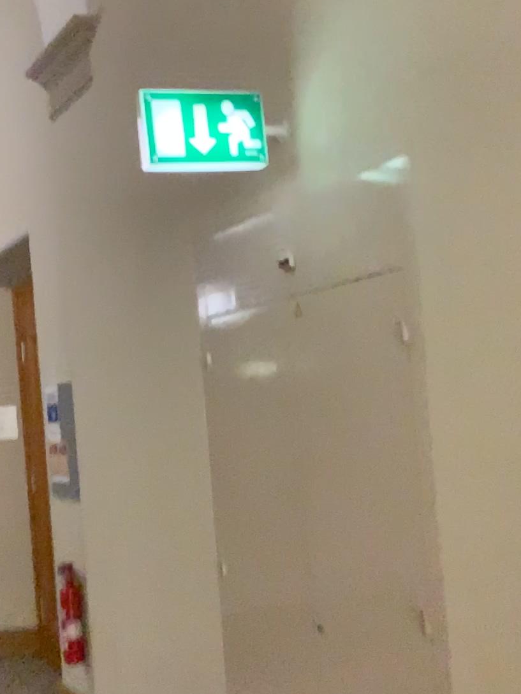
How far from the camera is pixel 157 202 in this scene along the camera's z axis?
376cm

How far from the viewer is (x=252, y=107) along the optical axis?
9.59 feet

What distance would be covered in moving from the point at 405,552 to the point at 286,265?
91cm

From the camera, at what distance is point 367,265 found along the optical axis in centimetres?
261

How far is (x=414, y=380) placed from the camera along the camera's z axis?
2454 millimetres

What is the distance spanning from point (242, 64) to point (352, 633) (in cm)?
173

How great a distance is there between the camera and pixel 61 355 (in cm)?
491

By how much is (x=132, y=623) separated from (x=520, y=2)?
285cm

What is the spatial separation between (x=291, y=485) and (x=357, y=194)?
0.88 meters

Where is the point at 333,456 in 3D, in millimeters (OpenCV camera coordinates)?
(200, 300, 2760)

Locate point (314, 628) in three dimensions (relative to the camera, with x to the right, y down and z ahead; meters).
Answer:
(0.16, 0.81, 2.87)

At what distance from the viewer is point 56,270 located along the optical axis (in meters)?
4.88

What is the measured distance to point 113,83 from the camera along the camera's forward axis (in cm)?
406

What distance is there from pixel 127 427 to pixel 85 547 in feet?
2.83

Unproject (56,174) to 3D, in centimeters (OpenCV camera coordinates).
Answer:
(-96, -81, 476)

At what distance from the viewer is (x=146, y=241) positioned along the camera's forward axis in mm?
3842

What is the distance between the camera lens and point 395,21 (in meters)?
2.47
